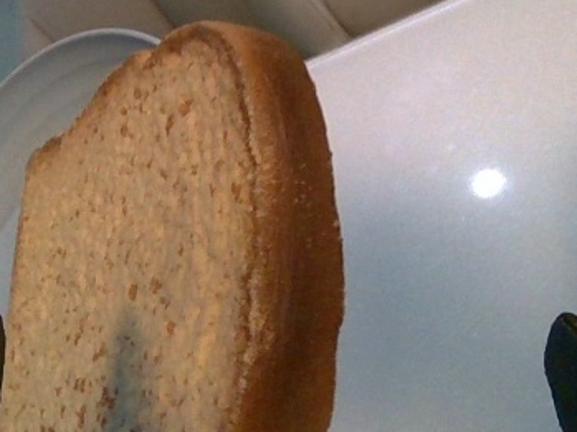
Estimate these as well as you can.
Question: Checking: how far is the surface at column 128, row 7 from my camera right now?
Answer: 78.3 cm.

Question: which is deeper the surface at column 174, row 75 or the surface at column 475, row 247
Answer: The surface at column 475, row 247.

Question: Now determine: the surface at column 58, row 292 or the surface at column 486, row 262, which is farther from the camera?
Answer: The surface at column 486, row 262.

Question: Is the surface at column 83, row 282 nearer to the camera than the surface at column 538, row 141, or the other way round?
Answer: The surface at column 83, row 282.

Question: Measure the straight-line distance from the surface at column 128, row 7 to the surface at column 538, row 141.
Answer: 52.3 cm.

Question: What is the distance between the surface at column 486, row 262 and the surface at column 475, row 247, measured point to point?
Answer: 1.4 cm.

